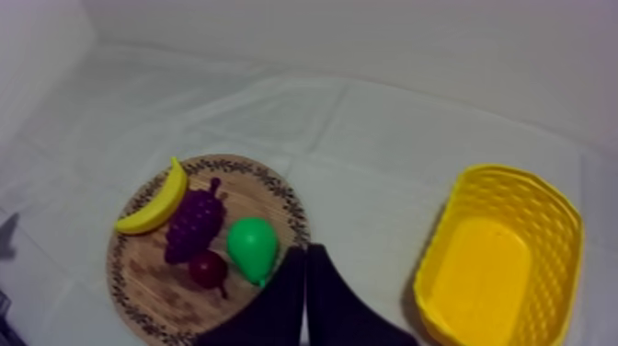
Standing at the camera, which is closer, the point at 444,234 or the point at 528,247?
the point at 444,234

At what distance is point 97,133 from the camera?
62.3cm

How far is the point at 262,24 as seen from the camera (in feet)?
2.082

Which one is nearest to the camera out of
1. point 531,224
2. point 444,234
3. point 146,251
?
point 444,234

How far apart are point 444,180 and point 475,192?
0.081 m

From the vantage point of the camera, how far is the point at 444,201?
0.493 metres

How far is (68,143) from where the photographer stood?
2.038ft

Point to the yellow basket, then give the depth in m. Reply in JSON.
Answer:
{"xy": [543, 207], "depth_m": 0.400}

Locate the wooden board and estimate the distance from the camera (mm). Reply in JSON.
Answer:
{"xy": [152, 282], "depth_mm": 446}

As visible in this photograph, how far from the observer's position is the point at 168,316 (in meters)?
0.415

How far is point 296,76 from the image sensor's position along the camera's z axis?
2.156ft

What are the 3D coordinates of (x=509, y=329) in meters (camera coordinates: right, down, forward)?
(0.242, 0.198, 0.376)

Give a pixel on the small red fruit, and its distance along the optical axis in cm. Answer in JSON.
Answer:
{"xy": [207, 268], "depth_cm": 41.3}

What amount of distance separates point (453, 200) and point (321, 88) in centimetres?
34.9

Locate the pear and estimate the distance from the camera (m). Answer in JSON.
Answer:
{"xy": [251, 246], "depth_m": 0.413}

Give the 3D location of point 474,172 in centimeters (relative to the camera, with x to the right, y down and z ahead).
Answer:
(18.3, -0.2, 39.7)

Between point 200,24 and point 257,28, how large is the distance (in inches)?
5.51

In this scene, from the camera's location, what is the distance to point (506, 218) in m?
0.451

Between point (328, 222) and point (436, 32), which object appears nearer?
point (328, 222)

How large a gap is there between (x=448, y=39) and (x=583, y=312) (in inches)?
18.48

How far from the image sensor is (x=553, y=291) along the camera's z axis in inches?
13.70
